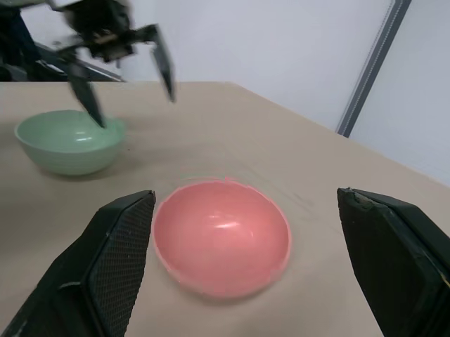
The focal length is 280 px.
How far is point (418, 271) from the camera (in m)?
0.06
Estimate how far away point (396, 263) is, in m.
0.07
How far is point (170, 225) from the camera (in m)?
0.29
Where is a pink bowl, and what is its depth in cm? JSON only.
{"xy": [222, 235], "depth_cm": 31.6}
